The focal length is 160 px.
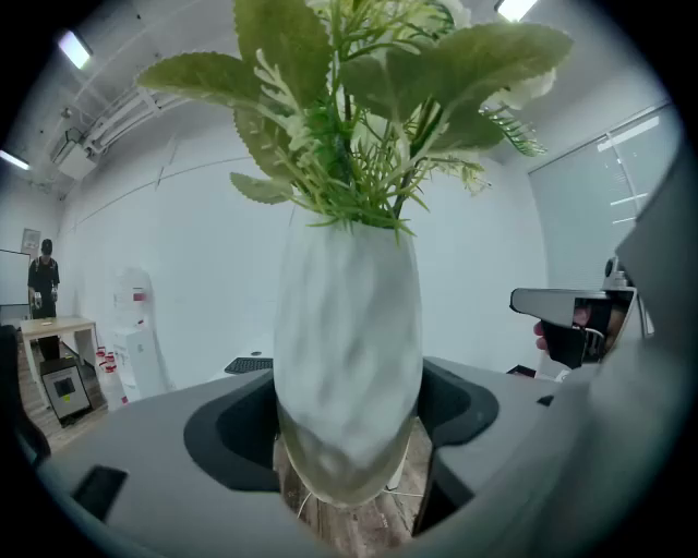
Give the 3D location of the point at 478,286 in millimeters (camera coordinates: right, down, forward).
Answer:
(1089, 59, 1180)

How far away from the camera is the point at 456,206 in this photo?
50.22 inches

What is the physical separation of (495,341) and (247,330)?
2049 mm

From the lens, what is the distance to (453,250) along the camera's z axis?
3.942 ft

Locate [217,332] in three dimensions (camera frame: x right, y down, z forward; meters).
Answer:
(-0.933, 0.384, 0.957)

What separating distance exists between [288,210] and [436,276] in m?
1.199

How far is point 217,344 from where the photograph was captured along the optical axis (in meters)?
0.949

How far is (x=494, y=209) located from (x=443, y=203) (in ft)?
2.288

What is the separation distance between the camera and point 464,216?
126.1 centimetres

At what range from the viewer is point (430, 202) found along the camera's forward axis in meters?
1.262

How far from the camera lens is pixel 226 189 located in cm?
101.6

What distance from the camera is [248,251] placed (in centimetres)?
103.3

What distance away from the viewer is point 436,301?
3.682ft

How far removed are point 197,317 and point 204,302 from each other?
0.432 feet

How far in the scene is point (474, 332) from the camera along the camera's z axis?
113.6cm

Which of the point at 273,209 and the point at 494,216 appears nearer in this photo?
the point at 273,209

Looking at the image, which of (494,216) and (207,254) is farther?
(494,216)

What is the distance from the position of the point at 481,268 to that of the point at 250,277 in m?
1.835

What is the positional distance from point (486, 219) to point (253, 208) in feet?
6.786

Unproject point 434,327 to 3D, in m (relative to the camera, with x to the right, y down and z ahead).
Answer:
(0.625, 0.355, 1.099)

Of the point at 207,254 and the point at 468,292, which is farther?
the point at 468,292
